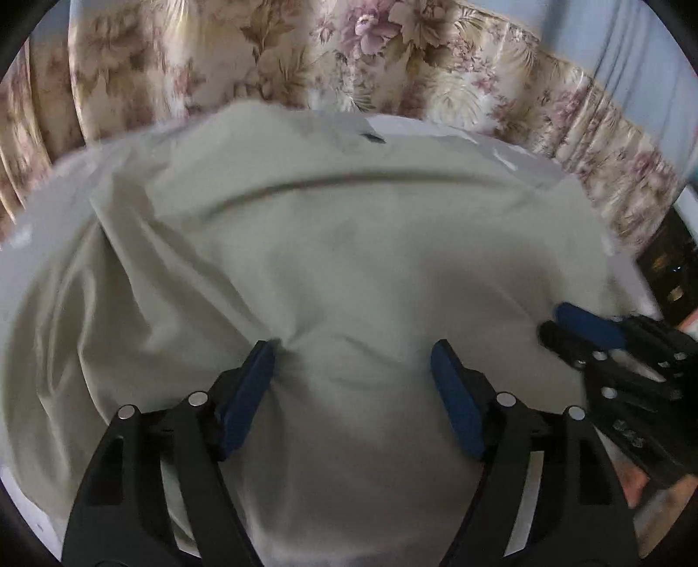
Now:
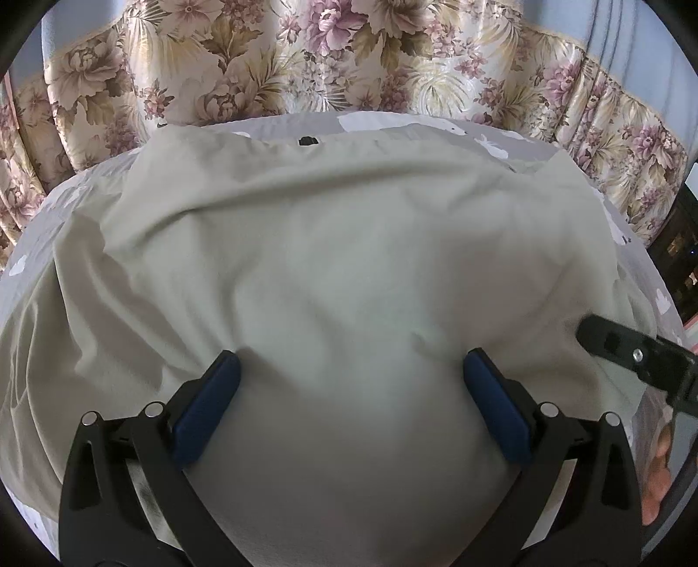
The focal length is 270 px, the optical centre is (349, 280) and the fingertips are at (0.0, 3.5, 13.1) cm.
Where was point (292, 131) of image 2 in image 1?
[331, 126]
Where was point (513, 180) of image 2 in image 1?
[529, 194]
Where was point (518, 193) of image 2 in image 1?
[535, 205]
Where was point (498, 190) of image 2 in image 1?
[516, 201]
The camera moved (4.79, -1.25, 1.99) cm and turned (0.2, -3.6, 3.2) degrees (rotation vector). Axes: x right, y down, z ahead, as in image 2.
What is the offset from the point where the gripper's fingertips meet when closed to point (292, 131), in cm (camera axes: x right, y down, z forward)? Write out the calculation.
Match in image 1: (331, 126)
Lens distortion: too large to triangulate
Depth by eye ≈ 27.9 cm
Right of the camera ≈ -6.7 cm
Down from the camera ≈ -17.6 cm
Offset = (right, down, depth) - fingertips = (-6.7, -17.6, 27.9) - (0.0, 3.5, 13.1) = (-6.7, -21.1, 14.8) cm
Would the fingertips close on that exact spot? no
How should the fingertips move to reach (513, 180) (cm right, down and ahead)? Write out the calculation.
Match in image 1: (529, 194)
Lens distortion: too large to triangulate
Depth by eye ≈ 15.3 cm
Right of the camera ≈ 11.4 cm
Down from the camera ≈ -6.9 cm
Offset = (right, down, depth) - fingertips = (11.4, -6.9, 15.3) - (0.0, 3.5, 13.1) = (11.4, -10.4, 2.2) cm
Would the fingertips close on that exact spot? no
